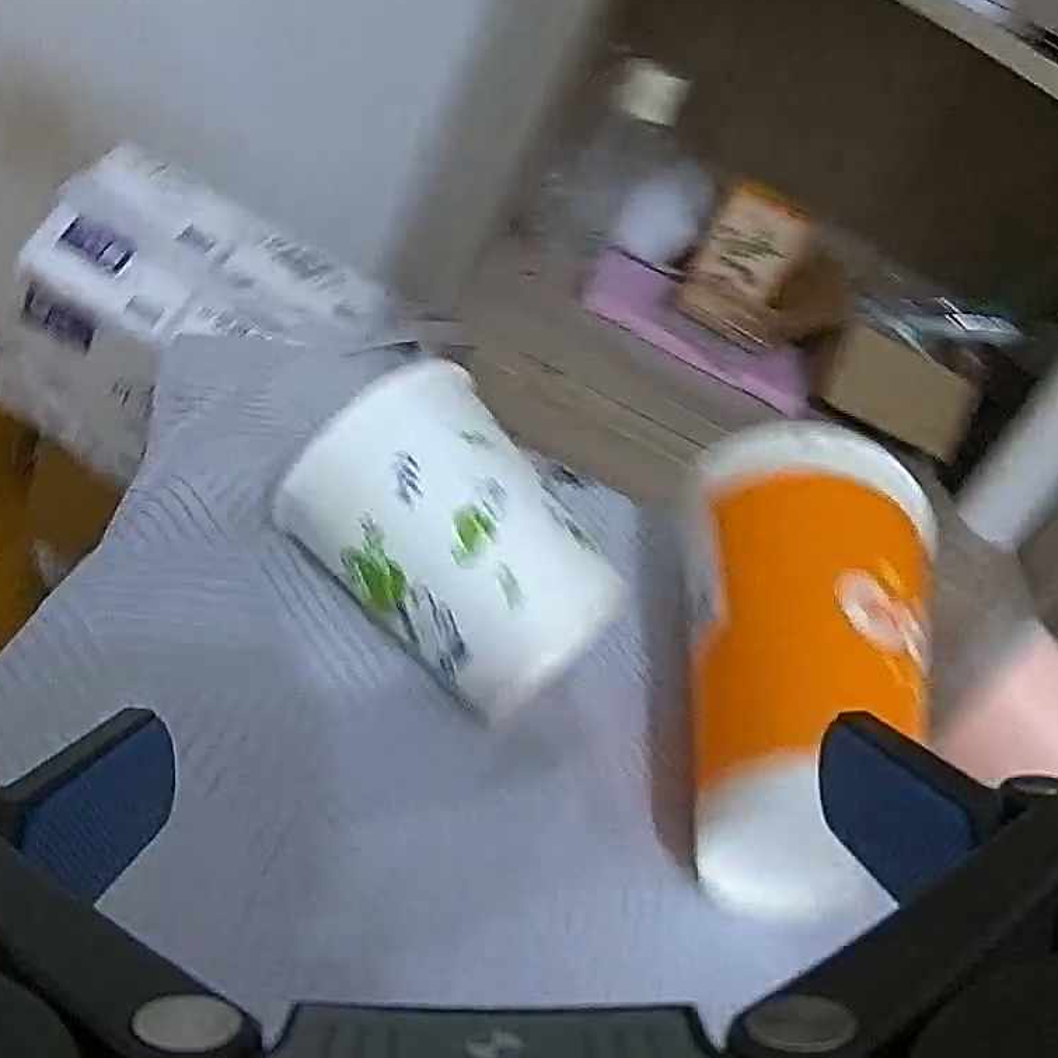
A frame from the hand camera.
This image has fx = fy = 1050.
- At a 4 cm opening, is the white paper cup at (415, 500) narrow enough for the gripper fingers? Reply YES or NO.
- NO
- The white paper cup at (415, 500): which way does the orange cup at (812, 531) have to move to get there, right or left?
- left
